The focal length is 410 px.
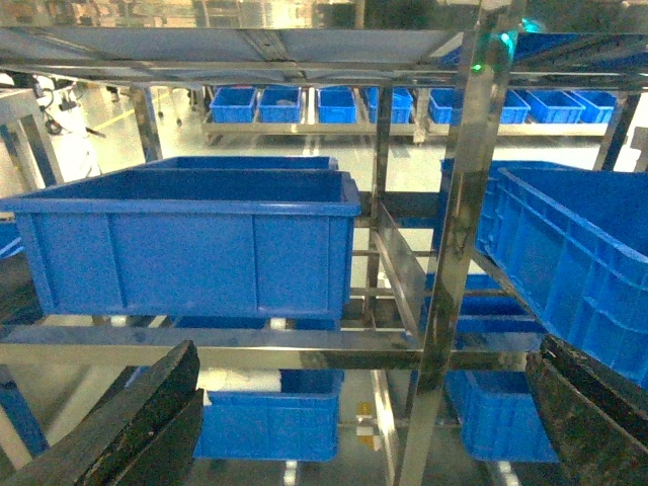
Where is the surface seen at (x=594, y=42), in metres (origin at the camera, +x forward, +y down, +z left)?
(0.463, -0.242, -0.297)

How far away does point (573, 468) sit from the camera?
0.089 metres

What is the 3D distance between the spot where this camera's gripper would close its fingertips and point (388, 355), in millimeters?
459

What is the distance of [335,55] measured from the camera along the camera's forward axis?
548mm

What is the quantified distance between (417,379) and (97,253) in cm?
46.8

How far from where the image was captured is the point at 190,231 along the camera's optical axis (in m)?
0.536

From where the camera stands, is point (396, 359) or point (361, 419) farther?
point (361, 419)

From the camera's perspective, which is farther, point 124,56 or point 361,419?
point 361,419

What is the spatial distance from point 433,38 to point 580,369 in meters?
0.422

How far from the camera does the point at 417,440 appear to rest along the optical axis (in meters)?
0.637

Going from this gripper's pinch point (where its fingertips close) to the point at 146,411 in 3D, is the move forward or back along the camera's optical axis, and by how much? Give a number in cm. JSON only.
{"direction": "back", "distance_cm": 2.6}

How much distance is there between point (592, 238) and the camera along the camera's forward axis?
18.15 inches

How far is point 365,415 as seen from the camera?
1.151 meters

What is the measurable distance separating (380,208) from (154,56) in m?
0.721

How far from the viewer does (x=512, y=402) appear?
0.785 meters

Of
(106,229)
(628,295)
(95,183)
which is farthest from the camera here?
(95,183)

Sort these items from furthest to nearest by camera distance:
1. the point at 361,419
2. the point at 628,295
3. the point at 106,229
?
the point at 361,419, the point at 106,229, the point at 628,295

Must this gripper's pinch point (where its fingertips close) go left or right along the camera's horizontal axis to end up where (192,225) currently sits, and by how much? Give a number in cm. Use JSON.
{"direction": "left", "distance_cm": 19.2}

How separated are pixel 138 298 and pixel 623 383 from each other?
60.2 centimetres

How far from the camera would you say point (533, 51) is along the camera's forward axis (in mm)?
536

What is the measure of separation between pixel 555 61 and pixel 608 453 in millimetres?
662

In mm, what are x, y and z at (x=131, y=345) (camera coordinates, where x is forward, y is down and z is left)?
(545, 123, 270)

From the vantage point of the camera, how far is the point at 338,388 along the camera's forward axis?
2.681 ft

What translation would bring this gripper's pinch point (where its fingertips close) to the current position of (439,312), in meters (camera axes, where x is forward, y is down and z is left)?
(0.395, 0.048, -0.120)

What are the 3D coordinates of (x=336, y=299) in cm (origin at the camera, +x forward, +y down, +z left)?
(57.5, 6.3, -0.4)

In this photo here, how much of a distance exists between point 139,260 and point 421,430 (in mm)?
482

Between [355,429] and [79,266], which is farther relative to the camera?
[355,429]
